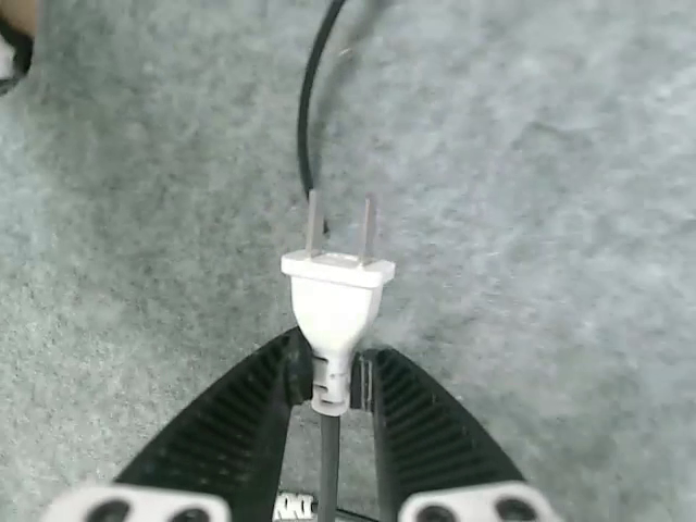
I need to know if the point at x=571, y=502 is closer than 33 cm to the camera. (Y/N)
Y
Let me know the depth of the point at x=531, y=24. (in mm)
139 mm or so.
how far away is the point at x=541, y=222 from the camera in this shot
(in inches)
Depth: 6.2 in.
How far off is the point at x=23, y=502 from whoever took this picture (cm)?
26.4 cm from the camera.
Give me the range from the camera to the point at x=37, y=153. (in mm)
Roughly 185 mm.
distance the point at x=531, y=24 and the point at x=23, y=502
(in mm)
329 mm or so.
